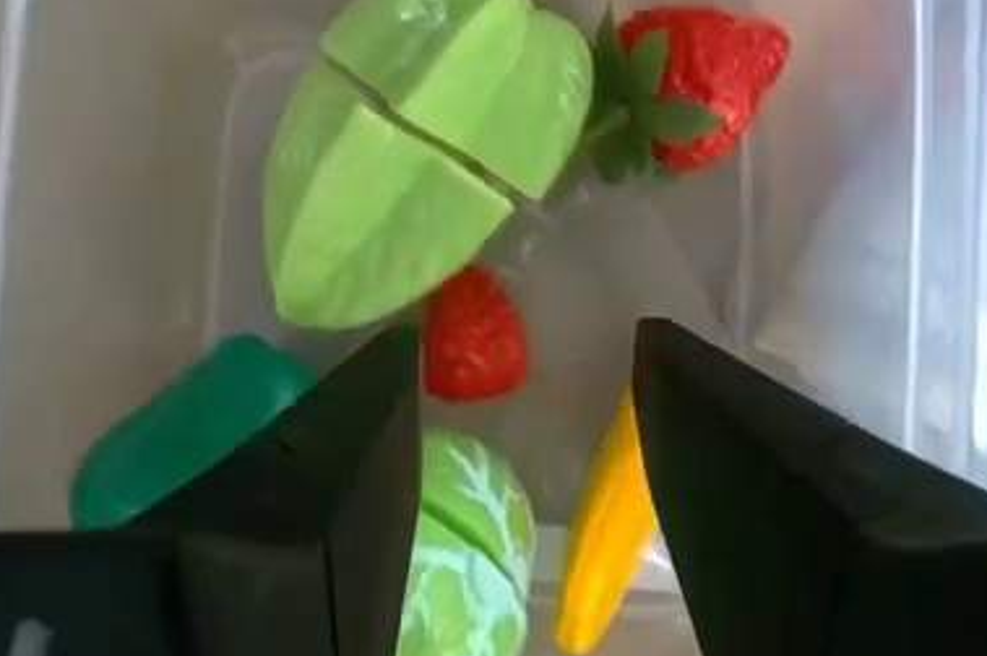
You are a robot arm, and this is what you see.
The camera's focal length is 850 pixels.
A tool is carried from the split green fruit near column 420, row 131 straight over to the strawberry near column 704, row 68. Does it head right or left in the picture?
right

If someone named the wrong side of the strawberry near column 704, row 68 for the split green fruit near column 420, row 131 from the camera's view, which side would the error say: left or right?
right

